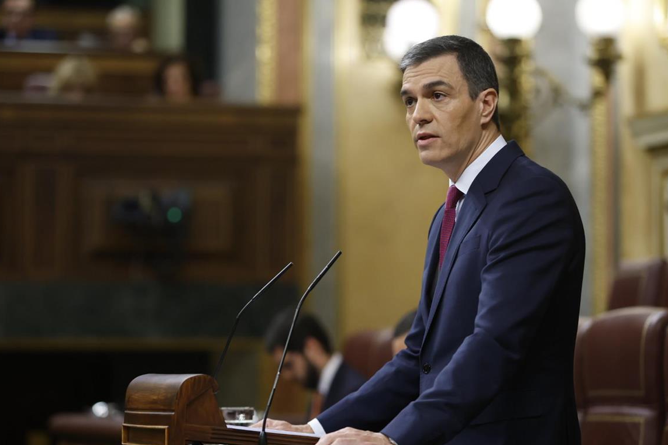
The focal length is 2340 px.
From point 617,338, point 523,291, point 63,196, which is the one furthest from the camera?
point 63,196

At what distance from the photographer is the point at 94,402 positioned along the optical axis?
15.7 metres

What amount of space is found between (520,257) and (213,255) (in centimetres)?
995

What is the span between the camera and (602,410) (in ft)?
20.8

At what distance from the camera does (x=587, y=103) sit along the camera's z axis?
13500mm

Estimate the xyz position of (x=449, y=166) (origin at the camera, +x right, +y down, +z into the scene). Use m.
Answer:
(0.21, -0.10, 4.32)

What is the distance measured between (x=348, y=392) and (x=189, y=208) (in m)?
4.83

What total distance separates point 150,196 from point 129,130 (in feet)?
1.59

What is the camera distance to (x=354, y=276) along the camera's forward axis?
15.0 m

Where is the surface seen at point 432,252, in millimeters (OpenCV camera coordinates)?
(189, 58, 4476)

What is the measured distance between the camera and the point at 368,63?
14946mm

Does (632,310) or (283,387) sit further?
(283,387)

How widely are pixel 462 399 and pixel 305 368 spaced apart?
605cm

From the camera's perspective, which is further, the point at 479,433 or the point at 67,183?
the point at 67,183

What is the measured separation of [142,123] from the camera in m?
13.8

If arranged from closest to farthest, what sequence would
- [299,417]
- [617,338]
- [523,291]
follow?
[523,291], [617,338], [299,417]

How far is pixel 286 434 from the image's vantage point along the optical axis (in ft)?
12.8

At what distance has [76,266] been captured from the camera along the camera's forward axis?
13.5 metres

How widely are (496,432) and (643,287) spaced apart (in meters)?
3.87

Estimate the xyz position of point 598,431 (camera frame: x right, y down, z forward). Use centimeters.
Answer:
(71, 56, 631)

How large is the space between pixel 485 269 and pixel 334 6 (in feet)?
36.3

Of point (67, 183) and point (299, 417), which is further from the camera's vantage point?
point (67, 183)

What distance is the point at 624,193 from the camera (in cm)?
1260
